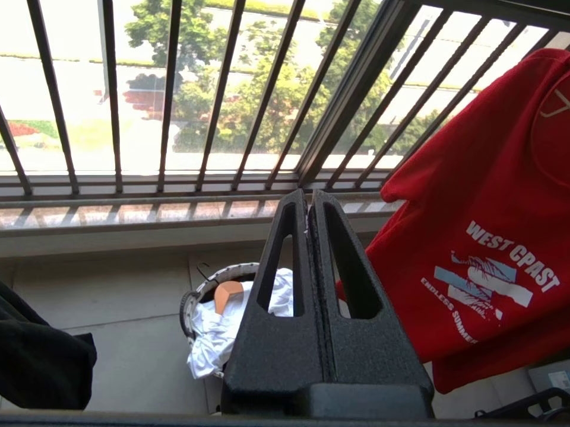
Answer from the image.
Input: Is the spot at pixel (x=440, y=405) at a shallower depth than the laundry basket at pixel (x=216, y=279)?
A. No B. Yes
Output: A
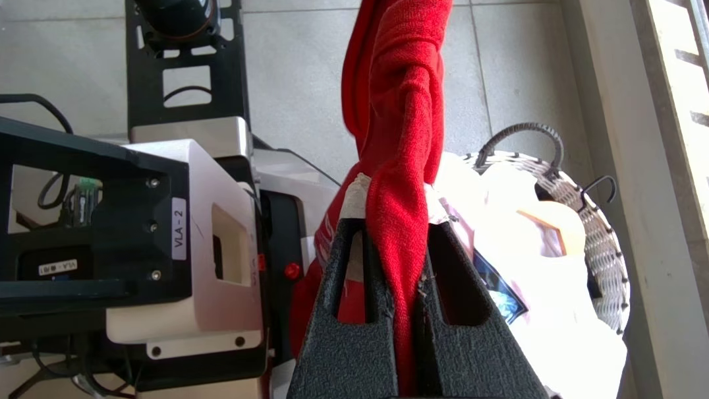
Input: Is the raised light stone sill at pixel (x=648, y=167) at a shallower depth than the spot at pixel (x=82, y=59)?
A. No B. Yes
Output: B
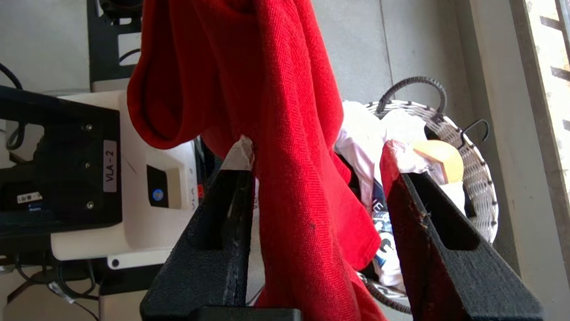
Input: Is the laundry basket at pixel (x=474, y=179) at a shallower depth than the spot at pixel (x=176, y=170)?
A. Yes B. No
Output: B
